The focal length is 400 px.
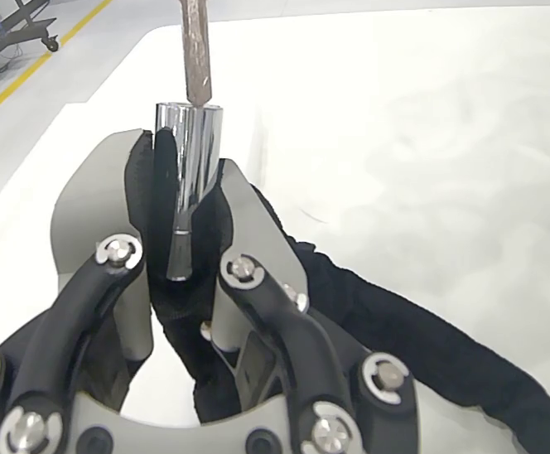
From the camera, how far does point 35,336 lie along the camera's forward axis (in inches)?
2.79

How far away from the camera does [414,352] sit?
0.756 feet

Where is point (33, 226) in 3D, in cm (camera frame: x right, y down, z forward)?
(-18.4, 0.3, 27.8)

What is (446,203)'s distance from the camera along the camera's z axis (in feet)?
1.021

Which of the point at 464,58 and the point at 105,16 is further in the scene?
the point at 105,16

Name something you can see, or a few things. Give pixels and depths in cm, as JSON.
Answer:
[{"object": "lock", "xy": [190, 156], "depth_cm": 10.7}, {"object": "keyhole", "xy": [199, 107], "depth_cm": 10.5}, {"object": "key", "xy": [193, 6], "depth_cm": 9.7}]

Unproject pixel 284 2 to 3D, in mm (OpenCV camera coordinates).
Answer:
(71, -1179, 2007)

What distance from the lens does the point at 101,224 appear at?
0.091 meters

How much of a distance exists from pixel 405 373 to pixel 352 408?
1.2cm

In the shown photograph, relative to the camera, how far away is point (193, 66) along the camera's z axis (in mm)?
101

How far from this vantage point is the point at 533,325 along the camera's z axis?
0.253 meters

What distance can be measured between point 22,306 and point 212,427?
9.06 inches

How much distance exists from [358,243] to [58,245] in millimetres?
231

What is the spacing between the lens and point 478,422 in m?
0.224

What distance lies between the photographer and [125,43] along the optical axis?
6.585 ft

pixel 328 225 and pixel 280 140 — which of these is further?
pixel 280 140

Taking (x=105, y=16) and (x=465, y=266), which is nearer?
(x=465, y=266)

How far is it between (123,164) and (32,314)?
189 mm
